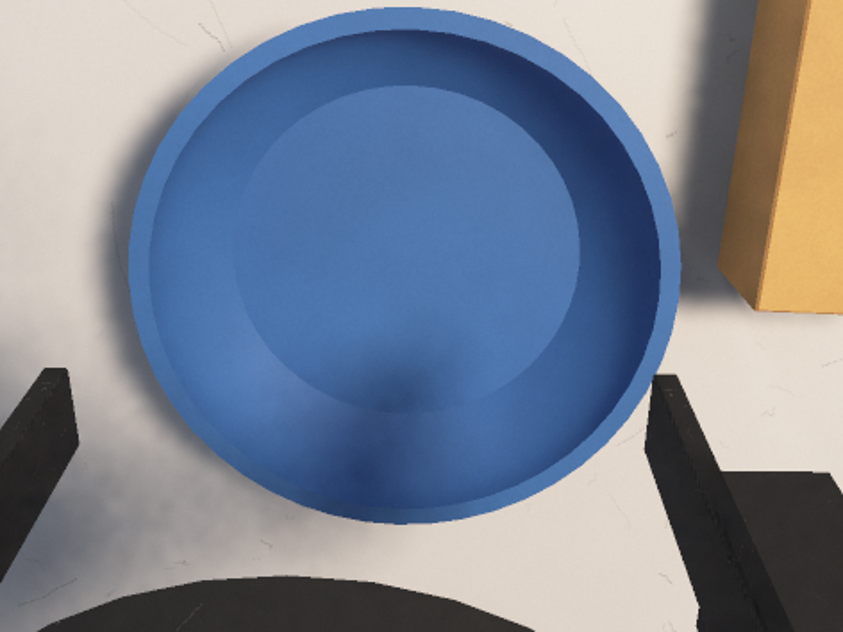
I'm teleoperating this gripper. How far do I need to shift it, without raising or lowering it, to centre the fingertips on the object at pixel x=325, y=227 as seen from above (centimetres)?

0.7 centimeters

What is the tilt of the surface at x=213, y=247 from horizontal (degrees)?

45°

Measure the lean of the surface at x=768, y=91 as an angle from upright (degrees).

0°

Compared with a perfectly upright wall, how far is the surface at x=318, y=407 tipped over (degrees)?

46°

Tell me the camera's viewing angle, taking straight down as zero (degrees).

23°

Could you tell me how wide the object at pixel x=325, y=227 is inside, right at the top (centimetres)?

10.9 centimeters

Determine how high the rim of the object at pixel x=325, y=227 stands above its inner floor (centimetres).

2.0 centimeters

